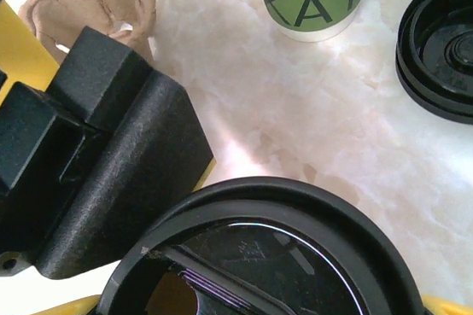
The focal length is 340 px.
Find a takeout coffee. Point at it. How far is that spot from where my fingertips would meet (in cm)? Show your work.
Where the fingertips would meet: at (260, 314), depth ≈ 9.3 cm
Takeout coffee: at (258, 296), depth ≈ 8.0 cm
Forward = object depth − fingertip depth = 8.0 − 9.3 = -1.3 cm
Right of the fingertips ≈ -0.1 cm
Down from the fingertips ≈ -0.9 cm
Total distance = √(forward² + right² + down²) = √((-1.3)² + (-0.1)² + (-0.9)²) = 1.6 cm
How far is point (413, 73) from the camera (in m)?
0.177
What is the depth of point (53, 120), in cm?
7.0
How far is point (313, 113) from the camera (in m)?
0.217
